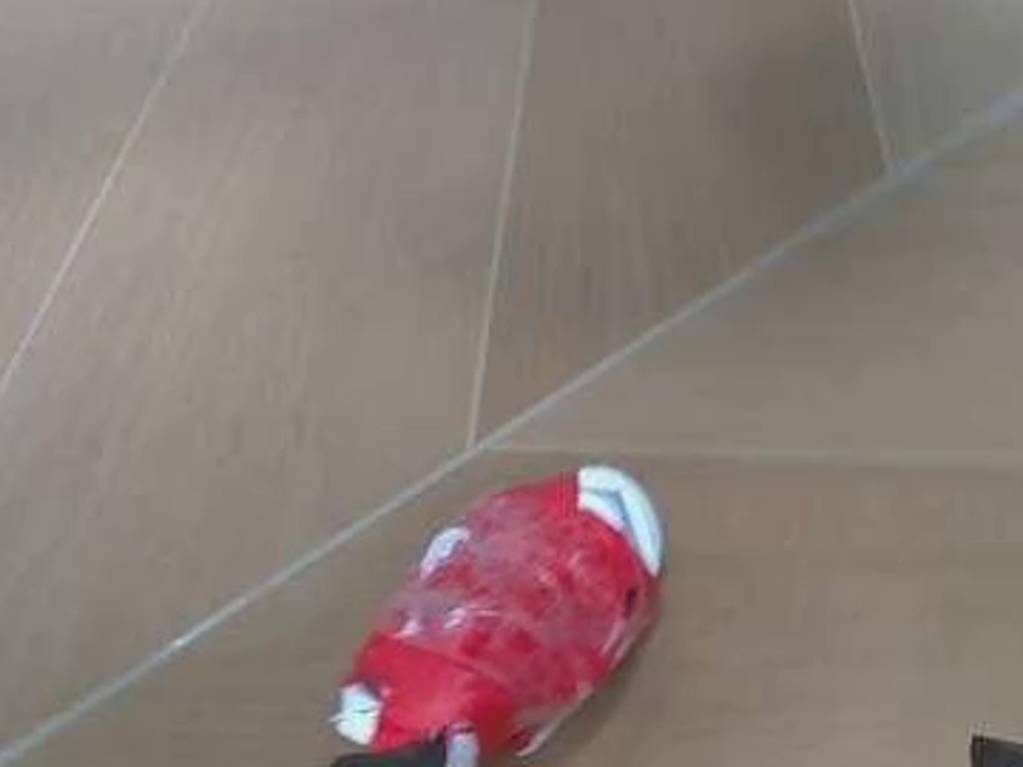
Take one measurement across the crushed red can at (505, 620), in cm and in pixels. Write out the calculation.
True size ≈ 5.1 cm
Endpoints: (419, 563), (603, 685)
Apparent size = √((603 − 419)² + (685 − 563)²) = 221 px
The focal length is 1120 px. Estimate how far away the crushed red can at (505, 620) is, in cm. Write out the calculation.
Distance from the camera = focal length × true size ÷ apparent size = 1120 × 5.1 ÷ 221 = 25.8 cm
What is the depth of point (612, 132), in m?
0.425
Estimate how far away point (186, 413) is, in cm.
33.0
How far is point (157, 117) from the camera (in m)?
0.428
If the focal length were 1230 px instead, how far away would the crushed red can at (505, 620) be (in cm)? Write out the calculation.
Distance from the camera = focal length × true size ÷ apparent size = 1230 × 5.1 ÷ 221 = 28.4 cm
